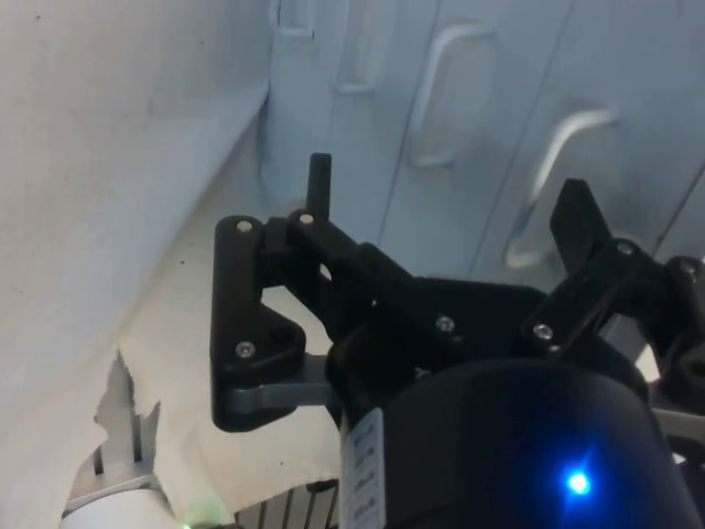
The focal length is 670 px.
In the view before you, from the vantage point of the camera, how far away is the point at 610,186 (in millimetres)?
241

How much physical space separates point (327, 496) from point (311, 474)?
0.108 meters

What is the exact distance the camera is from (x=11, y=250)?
1.587ft

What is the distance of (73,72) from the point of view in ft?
1.395

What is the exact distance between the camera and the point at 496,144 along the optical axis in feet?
0.954

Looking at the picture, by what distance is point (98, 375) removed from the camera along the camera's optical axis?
592 mm

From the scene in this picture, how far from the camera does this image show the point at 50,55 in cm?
41.3

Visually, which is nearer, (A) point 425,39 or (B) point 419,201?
(A) point 425,39

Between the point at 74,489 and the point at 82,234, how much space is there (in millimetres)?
311

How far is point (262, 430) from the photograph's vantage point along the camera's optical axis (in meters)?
0.793

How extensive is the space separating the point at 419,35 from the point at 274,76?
184 mm

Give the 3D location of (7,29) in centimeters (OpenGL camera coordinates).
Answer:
(-20.2, 14.4, -39.1)

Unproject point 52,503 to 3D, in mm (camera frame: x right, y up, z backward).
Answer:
(-294, -221, -658)

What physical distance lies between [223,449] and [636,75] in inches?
26.06

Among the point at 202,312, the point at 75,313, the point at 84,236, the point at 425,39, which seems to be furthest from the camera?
the point at 202,312

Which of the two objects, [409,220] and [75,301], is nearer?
[409,220]

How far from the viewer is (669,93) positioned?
8.42 inches

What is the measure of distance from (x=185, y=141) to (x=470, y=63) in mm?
260

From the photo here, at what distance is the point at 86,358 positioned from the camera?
0.572 meters

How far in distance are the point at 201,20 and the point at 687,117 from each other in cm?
33.1

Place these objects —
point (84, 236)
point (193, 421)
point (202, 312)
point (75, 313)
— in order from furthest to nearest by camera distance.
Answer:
point (193, 421) → point (202, 312) → point (75, 313) → point (84, 236)

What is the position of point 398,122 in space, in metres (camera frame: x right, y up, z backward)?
(0.023, 0.081, -0.354)
